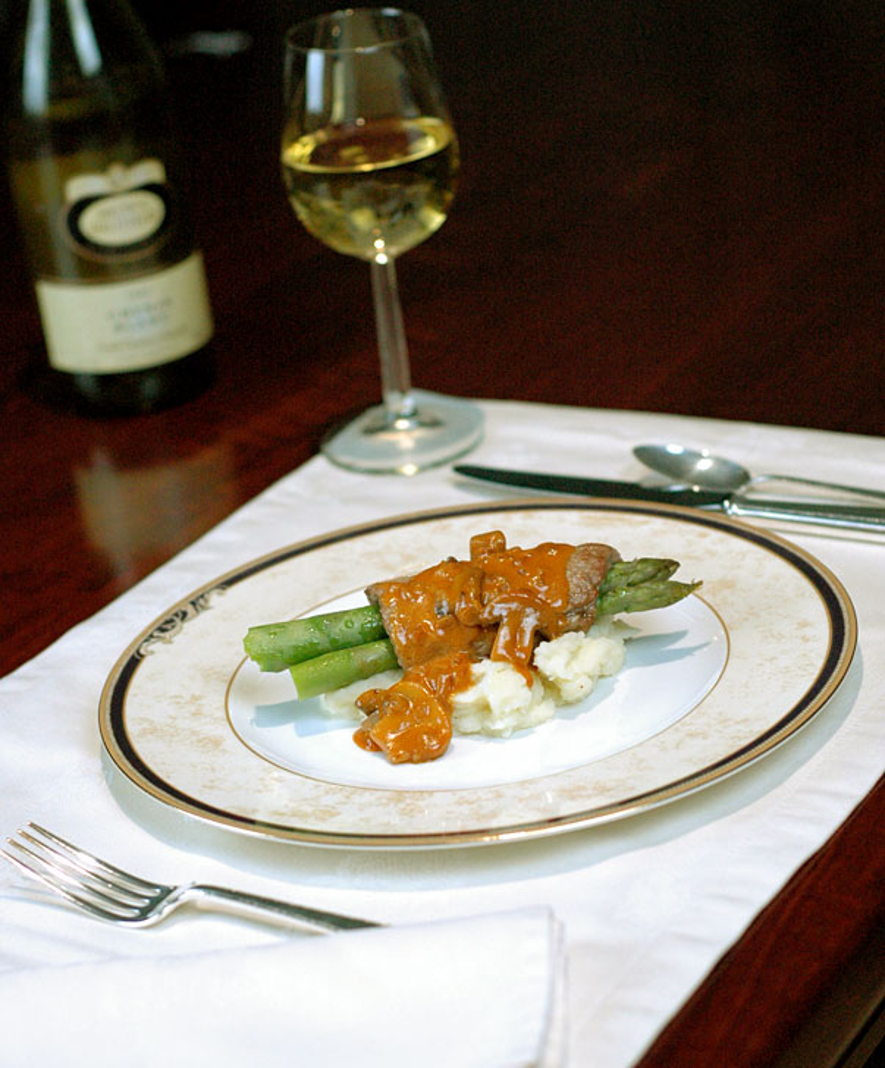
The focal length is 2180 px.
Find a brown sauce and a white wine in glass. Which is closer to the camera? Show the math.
Brown sauce: pixel (468, 634), depth ≈ 74.6 cm
White wine in glass: pixel (374, 206), depth ≈ 98.0 cm
Comparison: 74.6 < 98.0
Closer to the camera: brown sauce
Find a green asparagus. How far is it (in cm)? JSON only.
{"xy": [372, 650], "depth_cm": 75.4}
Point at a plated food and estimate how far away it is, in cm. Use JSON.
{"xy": [480, 782], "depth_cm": 69.8}
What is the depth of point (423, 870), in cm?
67.5
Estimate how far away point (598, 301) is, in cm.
118.2
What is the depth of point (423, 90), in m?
0.975
